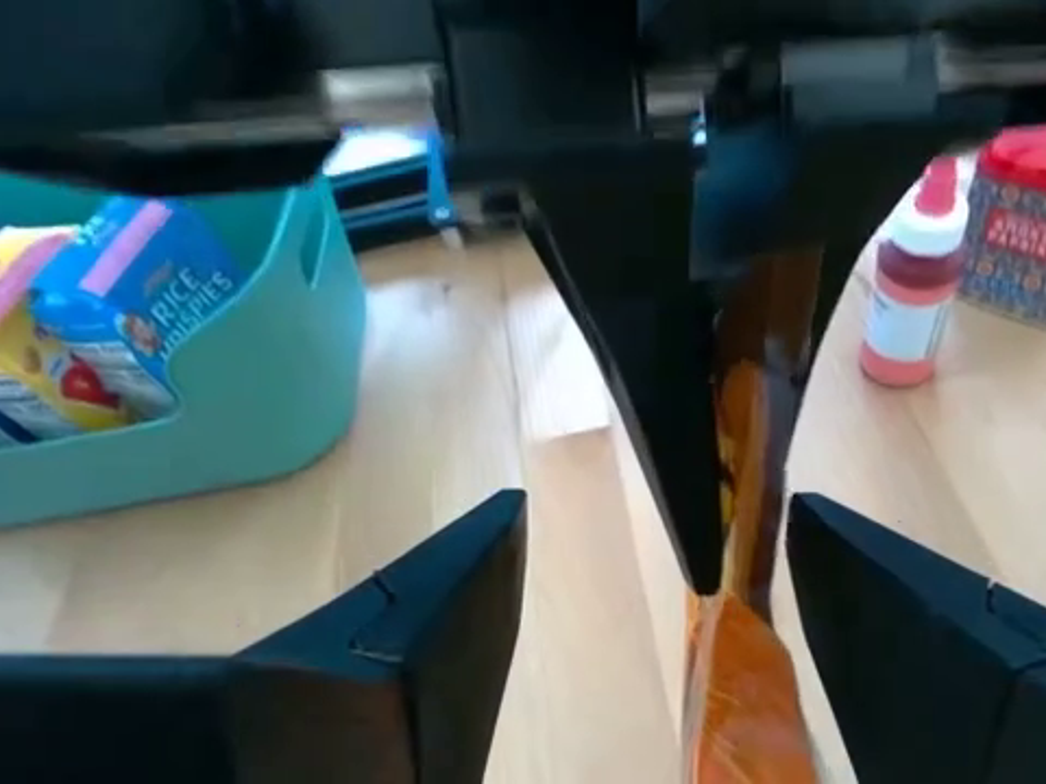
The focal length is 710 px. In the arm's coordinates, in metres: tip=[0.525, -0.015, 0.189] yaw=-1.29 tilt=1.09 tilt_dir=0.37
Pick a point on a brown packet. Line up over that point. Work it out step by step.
Brown packet: at (746, 741)
Going straight down, the gripper lands at: (657, 530)
Error right in the image ≈ 0.011 m
Error up in the image ≈ -0.025 m
Image right, in the arm's axes = (cos(yaw), sin(yaw)) = (cos(-1.29), sin(-1.29)) = (0.277, -0.961)
Image up, in the arm's axes = (-sin(yaw), cos(yaw)) = (0.961, 0.277)
Move = error right * image right + error up * image up = 0.011 * (0.277, -0.961) + (-0.025) * (0.961, 0.277) = (-0.021, -0.017) m
New position = tip + move = (0.525, -0.015) + (-0.021, -0.017) = (0.504, -0.032) m
Distance to move = sqrt((-0.021)^2 + (-0.017)^2) = 0.027 m
Lined up before the move (within 0.02 m)? 0.027 >= 0.02, so no
